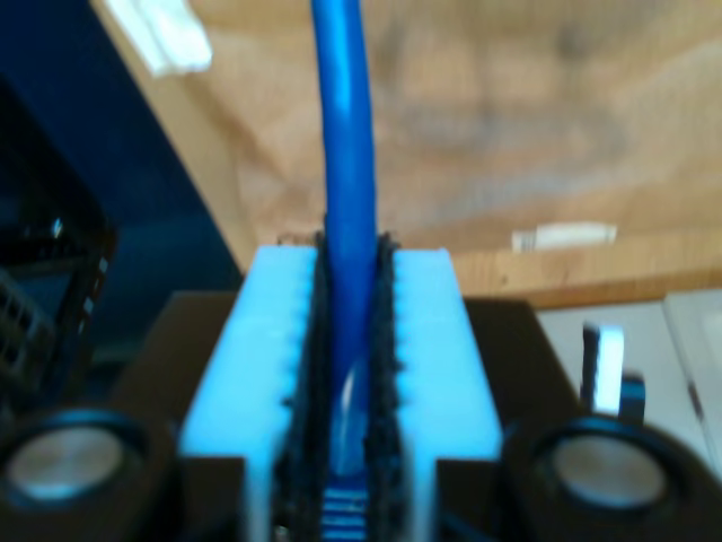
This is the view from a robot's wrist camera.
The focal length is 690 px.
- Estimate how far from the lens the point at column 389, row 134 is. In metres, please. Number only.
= 0.484
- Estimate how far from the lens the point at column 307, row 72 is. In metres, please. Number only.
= 0.453
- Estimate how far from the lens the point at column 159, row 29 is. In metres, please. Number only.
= 0.440
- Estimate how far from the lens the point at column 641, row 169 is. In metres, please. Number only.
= 0.492
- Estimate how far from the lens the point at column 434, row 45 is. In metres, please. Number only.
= 0.435
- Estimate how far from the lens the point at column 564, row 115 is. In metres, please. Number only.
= 0.464
